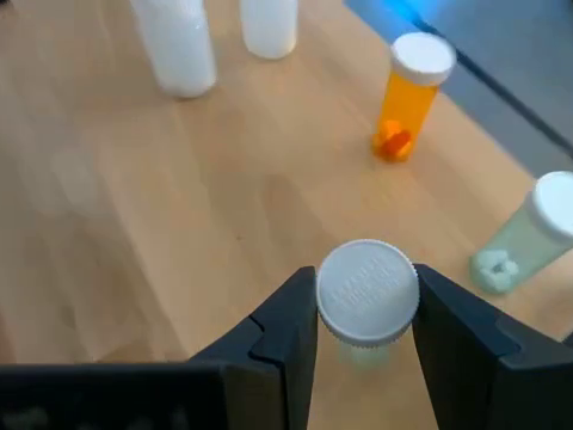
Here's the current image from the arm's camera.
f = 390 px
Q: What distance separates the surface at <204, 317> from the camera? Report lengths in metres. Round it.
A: 0.17 metres, roughly.
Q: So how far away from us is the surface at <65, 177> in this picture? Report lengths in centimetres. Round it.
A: Roughly 38 centimetres from the viewpoint.
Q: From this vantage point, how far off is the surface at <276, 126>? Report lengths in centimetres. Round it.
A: Its depth is about 22 centimetres.
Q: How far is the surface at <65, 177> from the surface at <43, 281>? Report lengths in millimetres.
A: About 102 millimetres apart.
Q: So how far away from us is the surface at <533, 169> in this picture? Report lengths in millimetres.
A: Around 1464 millimetres.
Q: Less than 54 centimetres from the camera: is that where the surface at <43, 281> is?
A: yes
